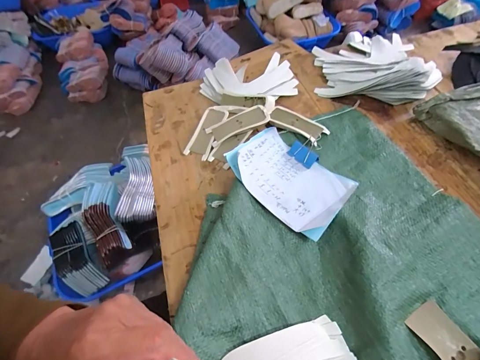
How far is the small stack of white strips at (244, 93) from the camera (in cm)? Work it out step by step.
Opposite edges: (199, 91), (298, 81)
Actual size: about 22.2 cm
Apparent size = sqrt((298 - 199)^2 + (91 - 81)^2) = 100 px
Focal length: about 260 px
Distance = focal length * actual size / apparent size = 260 * 22.2 / 100 = 57.7 cm
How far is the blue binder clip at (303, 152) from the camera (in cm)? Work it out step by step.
Opposite edges: (293, 143), (316, 161)
Actual size: about 5.3 cm
Apparent size = sqrt((316 - 293)^2 + (161 - 143)^2) = 29 px
Distance = focal length * actual size / apparent size = 260 * 5.3 / 29 = 47.5 cm
